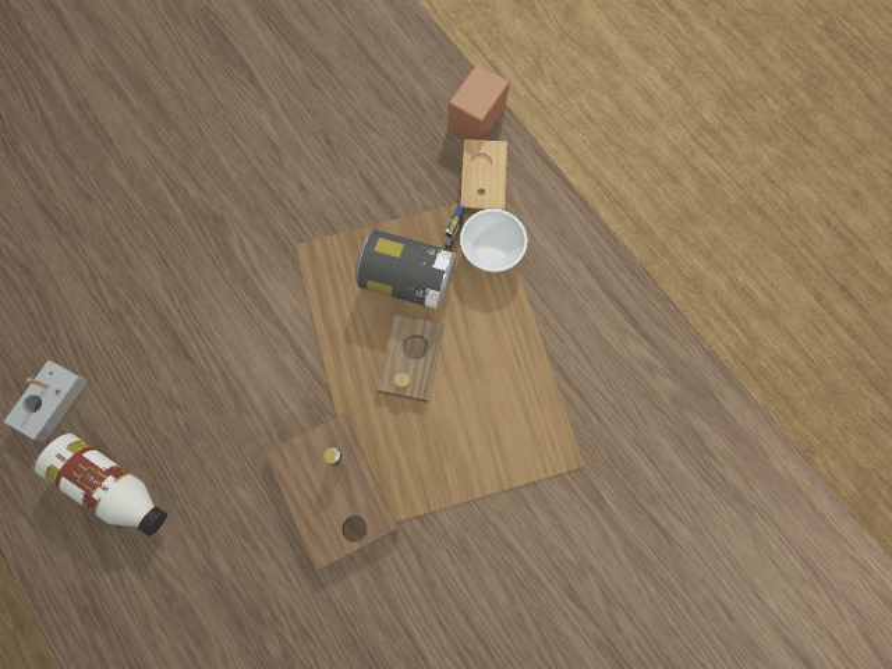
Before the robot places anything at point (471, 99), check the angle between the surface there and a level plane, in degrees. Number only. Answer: 0
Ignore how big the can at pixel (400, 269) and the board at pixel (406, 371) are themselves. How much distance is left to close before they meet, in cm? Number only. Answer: 1.7
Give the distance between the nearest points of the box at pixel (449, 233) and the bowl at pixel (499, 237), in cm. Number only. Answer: 0.7
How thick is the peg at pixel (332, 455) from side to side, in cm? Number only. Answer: 1.8
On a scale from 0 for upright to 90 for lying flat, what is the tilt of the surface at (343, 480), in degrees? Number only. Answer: 90
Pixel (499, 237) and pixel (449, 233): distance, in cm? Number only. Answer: 8.2
